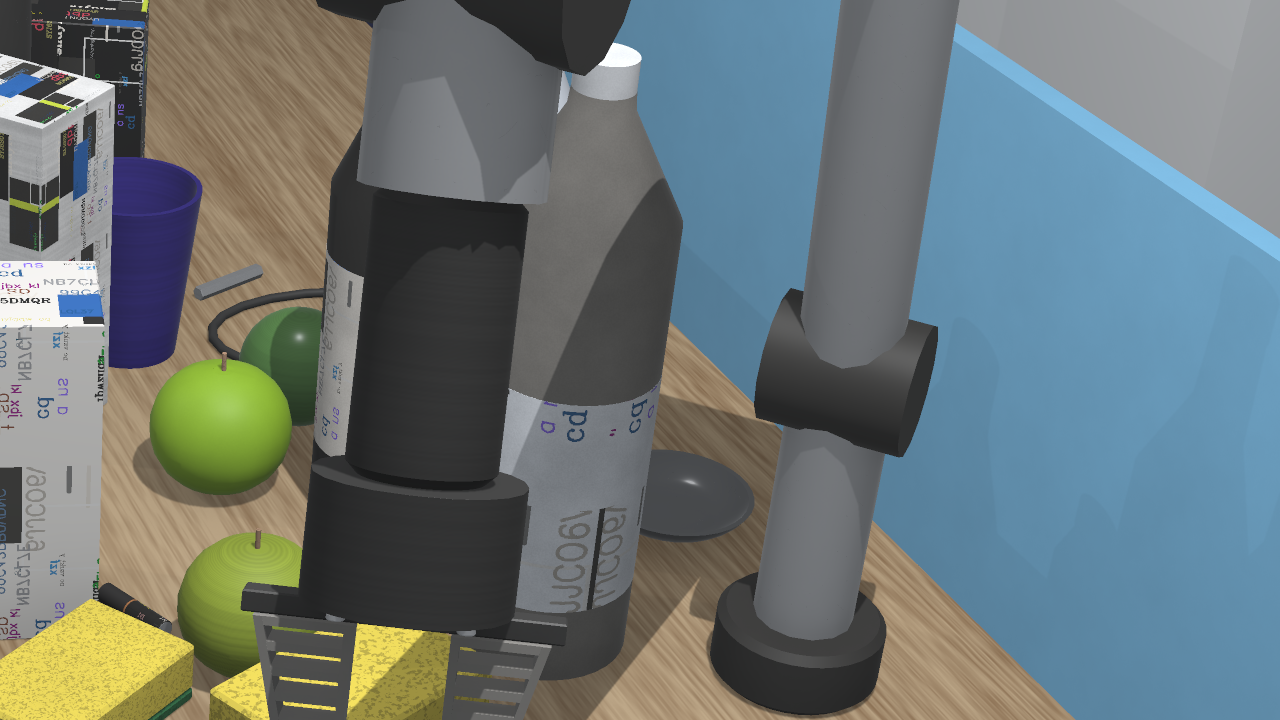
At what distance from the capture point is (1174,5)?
2.371 metres

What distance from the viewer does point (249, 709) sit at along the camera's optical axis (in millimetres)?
1120

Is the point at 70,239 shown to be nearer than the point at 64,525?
No

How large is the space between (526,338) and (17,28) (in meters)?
0.403

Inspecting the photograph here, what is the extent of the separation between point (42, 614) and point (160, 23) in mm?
814

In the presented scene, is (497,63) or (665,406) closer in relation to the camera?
(497,63)

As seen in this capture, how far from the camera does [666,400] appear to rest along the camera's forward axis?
1497 millimetres

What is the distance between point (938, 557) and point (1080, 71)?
0.946 metres

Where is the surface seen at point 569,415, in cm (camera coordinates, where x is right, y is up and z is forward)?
(-3.3, -2.6, 116.3)

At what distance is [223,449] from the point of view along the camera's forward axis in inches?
51.42

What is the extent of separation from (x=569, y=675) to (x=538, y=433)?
13.8 cm

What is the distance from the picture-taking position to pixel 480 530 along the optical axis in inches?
25.50

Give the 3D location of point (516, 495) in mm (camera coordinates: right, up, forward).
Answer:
(-32, -35, 658)

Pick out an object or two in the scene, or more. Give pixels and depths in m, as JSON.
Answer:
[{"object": "bottle", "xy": [590, 364], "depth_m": 1.151}, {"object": "bowl", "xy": [692, 498], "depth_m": 1.394}]

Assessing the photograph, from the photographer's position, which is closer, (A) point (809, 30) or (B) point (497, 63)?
(B) point (497, 63)

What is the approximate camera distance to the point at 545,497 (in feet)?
3.884

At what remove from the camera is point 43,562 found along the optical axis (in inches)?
46.96

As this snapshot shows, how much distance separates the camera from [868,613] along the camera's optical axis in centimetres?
125.7
